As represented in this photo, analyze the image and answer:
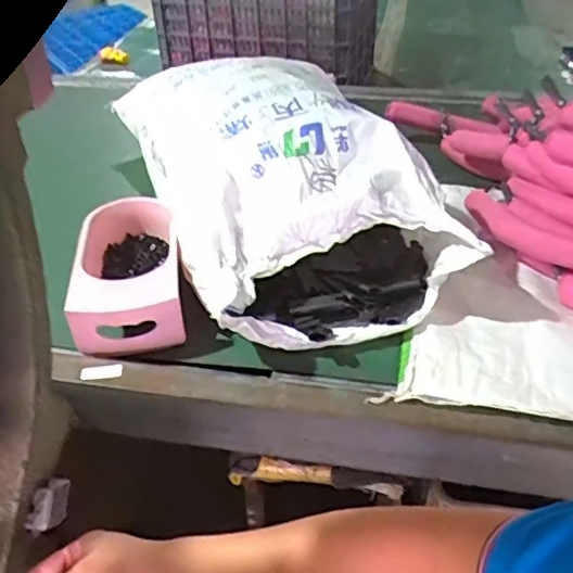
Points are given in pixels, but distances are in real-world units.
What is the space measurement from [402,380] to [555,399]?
18.7cm

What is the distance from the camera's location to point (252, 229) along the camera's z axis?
0.848 m

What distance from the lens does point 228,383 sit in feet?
2.596

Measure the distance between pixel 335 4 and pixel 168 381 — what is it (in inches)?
46.11

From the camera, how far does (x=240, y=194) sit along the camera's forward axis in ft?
2.794

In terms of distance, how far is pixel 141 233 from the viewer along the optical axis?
1063 mm

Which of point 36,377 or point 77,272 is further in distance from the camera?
point 77,272

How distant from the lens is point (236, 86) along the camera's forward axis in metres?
1.023

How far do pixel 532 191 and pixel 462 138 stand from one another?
0.260 meters

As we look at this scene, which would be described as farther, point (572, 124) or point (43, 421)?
point (572, 124)

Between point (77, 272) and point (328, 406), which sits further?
point (77, 272)

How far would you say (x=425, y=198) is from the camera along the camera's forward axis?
88.3 cm

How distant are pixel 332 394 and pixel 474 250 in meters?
0.278

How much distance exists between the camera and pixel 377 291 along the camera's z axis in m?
0.915

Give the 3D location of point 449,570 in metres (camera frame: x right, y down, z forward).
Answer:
(0.099, 0.172, 0.368)

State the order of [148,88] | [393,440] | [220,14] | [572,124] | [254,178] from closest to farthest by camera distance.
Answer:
[393,440] → [254,178] → [572,124] → [148,88] → [220,14]

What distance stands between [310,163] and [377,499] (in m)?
0.579

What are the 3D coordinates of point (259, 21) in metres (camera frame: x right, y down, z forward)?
(-0.073, -0.729, 1.667)

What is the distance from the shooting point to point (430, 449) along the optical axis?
742 mm

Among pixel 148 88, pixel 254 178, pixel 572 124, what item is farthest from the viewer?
pixel 148 88

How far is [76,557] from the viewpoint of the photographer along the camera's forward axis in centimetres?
47.4

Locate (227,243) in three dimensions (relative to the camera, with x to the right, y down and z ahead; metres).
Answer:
(-0.081, -0.059, 0.834)

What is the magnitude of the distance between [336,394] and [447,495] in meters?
0.362
